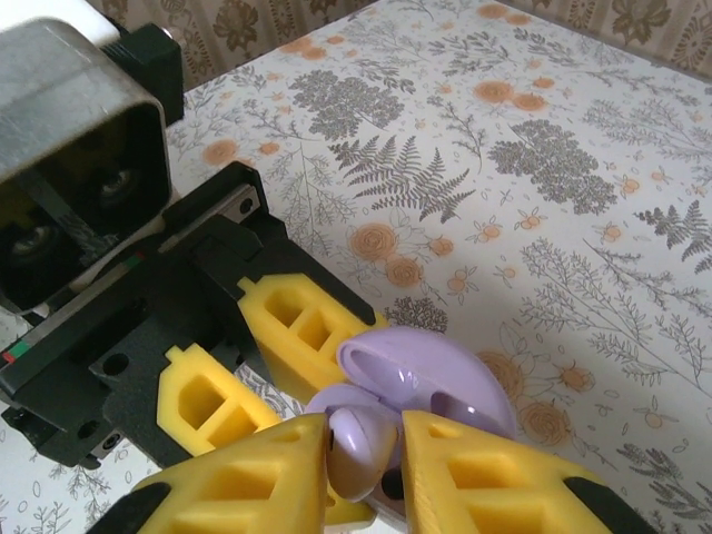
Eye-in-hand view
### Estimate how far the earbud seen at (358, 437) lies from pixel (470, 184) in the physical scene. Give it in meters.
In the real scene, pixel (470, 184) and the earbud seen at (358, 437) are separated by 0.349 m, point to point.

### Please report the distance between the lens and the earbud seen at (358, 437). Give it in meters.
Seen from the camera, the earbud seen at (358, 437) lies at a depth of 0.081 m.

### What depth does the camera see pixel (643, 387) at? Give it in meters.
The distance between the camera and pixel (643, 387) comes out to 0.276 m.

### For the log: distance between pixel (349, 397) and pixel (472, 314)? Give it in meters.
Between pixel (349, 397) and pixel (472, 314), the distance is 0.229 m.

